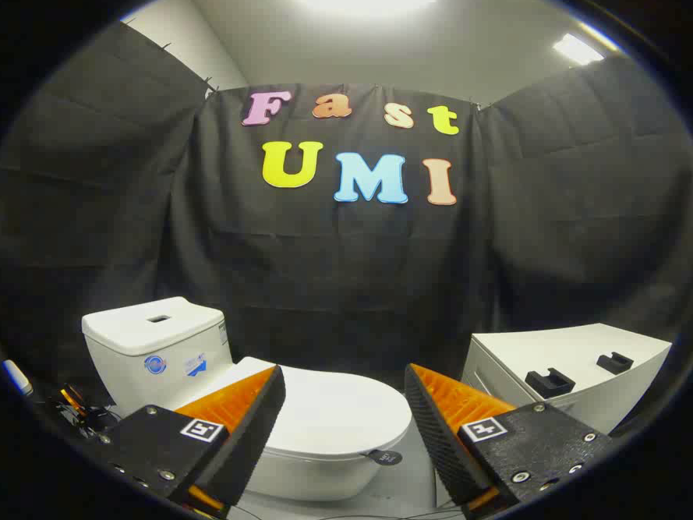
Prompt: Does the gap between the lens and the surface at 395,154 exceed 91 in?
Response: No

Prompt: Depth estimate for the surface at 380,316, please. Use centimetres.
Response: 120.0 cm

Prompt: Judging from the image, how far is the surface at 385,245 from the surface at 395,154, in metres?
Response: 0.558 m

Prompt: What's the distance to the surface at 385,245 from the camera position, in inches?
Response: 47.3 in

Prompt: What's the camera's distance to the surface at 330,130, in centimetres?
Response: 117.6 cm

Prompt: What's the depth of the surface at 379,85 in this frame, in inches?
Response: 47.7 in

